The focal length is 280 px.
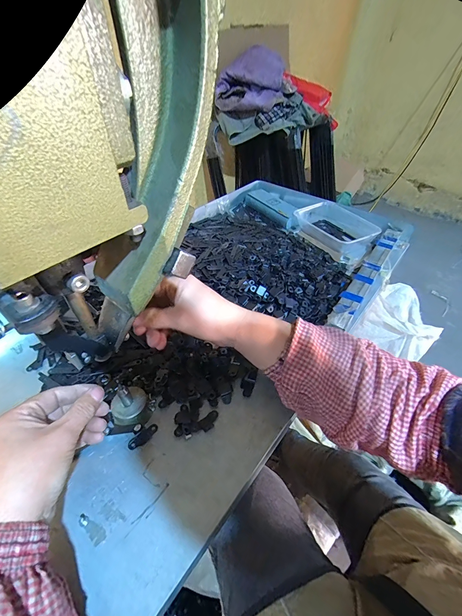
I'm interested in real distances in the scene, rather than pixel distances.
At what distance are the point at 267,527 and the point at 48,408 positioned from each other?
342 mm

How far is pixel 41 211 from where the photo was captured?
0.454 ft

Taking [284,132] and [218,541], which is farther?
[284,132]

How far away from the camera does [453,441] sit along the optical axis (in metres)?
0.252

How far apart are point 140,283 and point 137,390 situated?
17.5 centimetres

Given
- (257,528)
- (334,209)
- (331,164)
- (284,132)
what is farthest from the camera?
(331,164)

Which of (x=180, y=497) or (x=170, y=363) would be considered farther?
(x=170, y=363)

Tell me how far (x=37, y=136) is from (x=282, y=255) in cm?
46.2

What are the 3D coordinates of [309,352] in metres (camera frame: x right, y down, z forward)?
(0.083, 0.046, 0.299)

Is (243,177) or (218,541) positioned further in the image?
(243,177)

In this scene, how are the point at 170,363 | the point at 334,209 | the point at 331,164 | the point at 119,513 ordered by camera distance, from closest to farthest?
the point at 119,513
the point at 170,363
the point at 334,209
the point at 331,164

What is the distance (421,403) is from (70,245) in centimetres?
33.3

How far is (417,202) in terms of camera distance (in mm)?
2373

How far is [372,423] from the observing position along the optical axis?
295mm

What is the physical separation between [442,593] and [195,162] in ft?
1.790

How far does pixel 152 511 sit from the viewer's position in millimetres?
265

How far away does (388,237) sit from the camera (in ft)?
1.867

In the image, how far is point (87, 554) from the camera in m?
0.244

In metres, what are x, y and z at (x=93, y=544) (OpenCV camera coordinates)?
(-0.120, 0.206, 0.248)

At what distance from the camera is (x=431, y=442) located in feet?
0.894

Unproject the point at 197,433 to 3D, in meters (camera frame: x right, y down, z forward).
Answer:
(-0.037, 0.139, 0.315)

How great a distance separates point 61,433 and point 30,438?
0.070ft

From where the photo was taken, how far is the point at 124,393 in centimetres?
31.1
